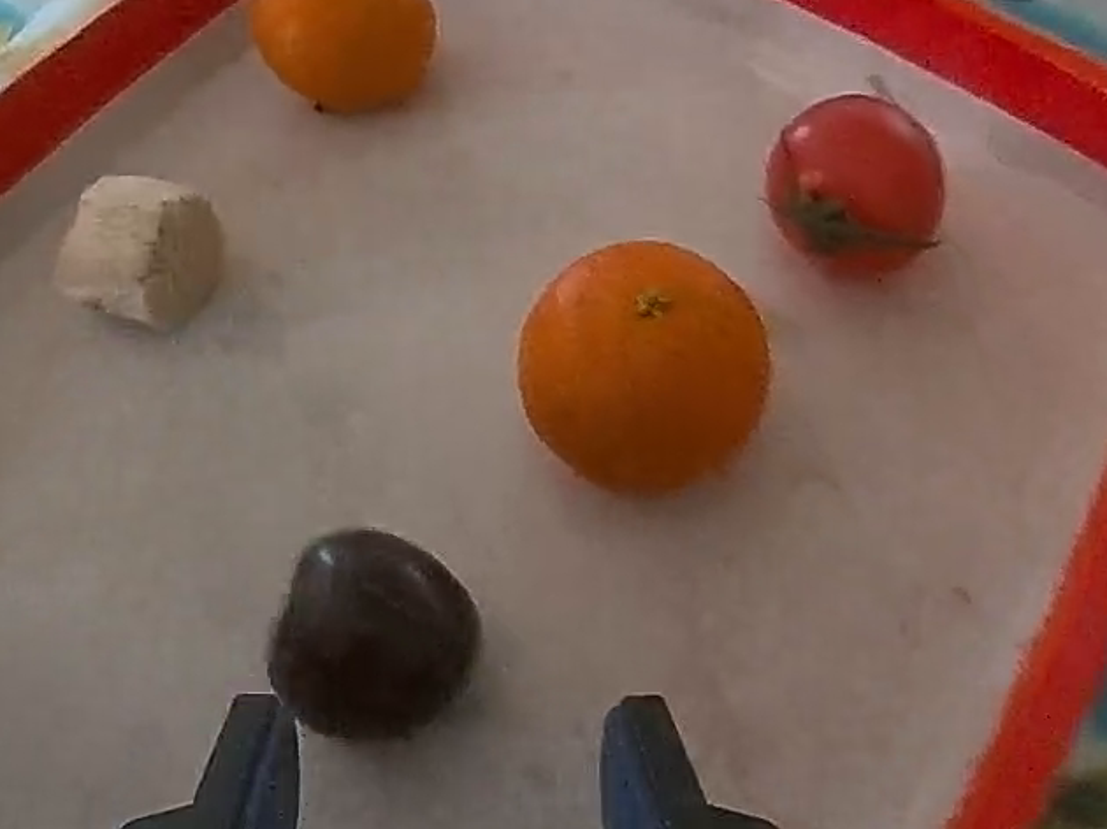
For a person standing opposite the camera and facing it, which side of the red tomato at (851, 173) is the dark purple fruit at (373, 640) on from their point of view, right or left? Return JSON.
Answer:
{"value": "right"}
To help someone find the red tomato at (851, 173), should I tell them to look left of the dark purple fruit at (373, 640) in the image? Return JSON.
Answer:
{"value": "no"}
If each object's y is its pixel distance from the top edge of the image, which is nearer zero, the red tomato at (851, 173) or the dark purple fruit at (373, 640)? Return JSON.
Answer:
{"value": "the red tomato"}
